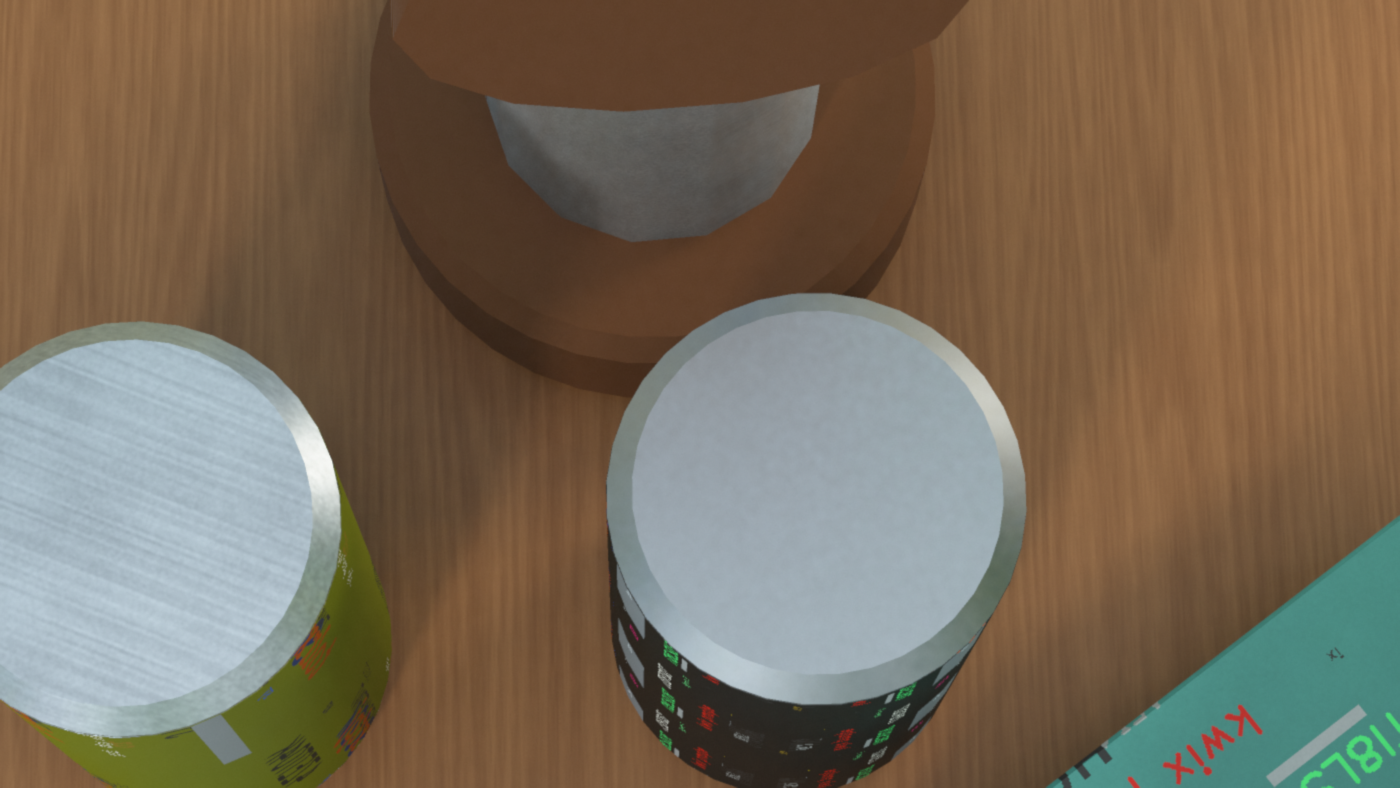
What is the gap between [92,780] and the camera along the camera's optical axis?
0.638 metres

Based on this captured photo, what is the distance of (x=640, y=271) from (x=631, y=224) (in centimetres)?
1.3

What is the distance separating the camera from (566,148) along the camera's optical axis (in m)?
0.587

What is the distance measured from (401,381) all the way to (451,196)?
0.149 ft

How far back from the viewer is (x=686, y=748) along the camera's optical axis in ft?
2.023

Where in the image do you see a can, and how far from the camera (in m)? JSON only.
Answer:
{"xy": [180, 566], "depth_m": 0.524}

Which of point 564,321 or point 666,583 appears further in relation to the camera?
point 564,321

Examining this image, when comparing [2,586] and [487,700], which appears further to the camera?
[487,700]

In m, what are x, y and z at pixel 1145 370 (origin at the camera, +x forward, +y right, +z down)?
(0.660, 0.087, -0.005)

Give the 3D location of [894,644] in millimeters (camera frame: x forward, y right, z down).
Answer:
(523, 30, 39)

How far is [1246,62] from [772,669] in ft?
0.696

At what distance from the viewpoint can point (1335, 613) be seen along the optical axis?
1.977 feet

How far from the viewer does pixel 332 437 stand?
25.76 inches

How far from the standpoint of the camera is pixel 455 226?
0.628 metres

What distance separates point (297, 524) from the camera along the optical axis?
0.526 metres

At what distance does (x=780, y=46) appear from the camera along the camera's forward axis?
19.29 inches

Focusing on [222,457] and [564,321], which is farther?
[564,321]

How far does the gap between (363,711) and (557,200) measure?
0.100 meters
